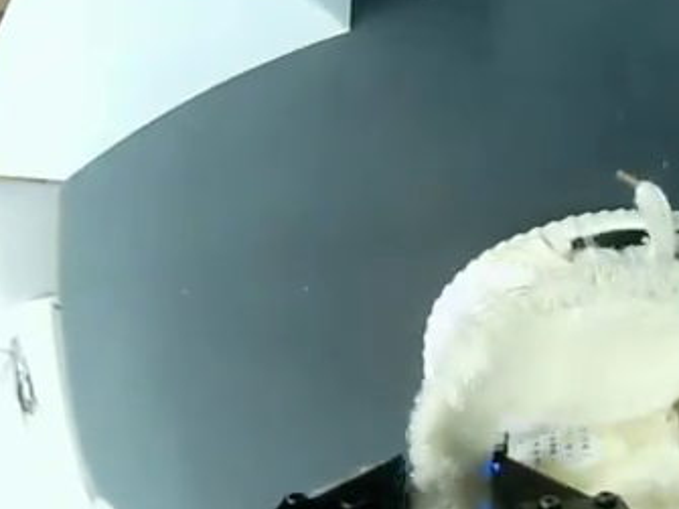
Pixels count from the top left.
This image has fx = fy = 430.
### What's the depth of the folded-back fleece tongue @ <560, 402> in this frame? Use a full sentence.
Looking through the camera, the folded-back fleece tongue @ <560, 402> is about 108 millimetres away.

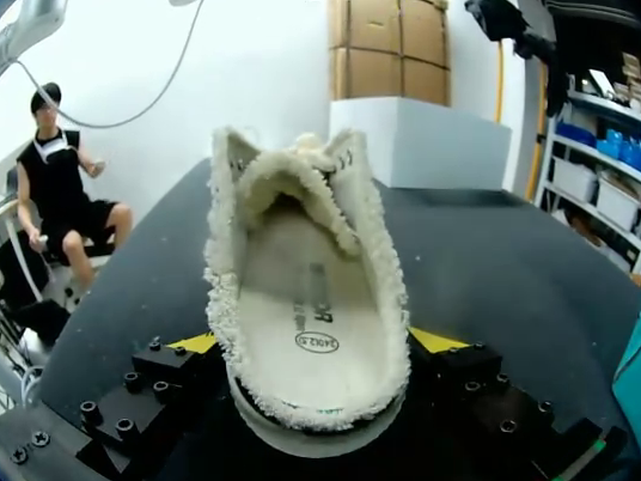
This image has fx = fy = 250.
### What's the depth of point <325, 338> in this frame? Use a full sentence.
Looking through the camera, point <325, 338> is about 91 millimetres away.

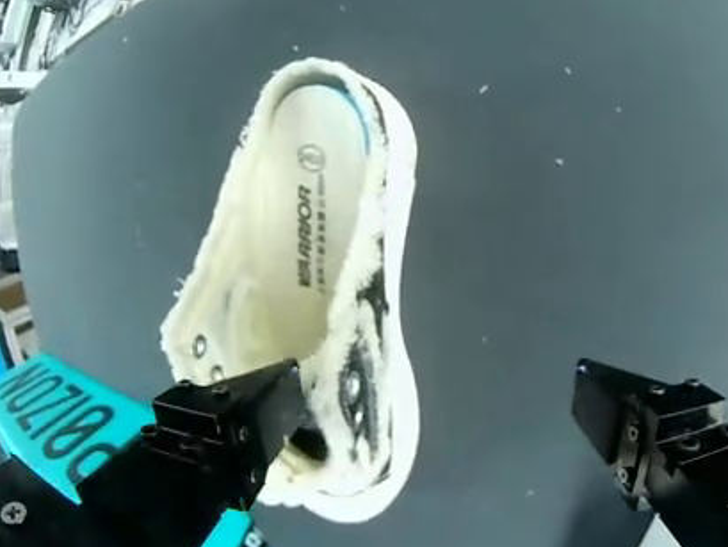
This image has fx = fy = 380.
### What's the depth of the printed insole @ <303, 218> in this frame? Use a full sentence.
Looking through the camera, the printed insole @ <303, 218> is about 174 millimetres away.

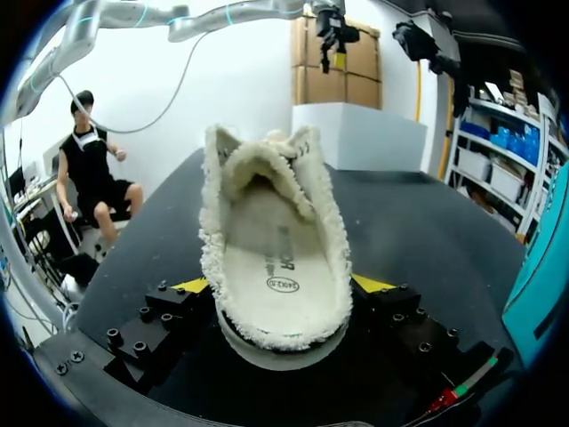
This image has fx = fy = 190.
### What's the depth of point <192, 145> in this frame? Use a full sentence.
Looking through the camera, point <192, 145> is about 1353 millimetres away.

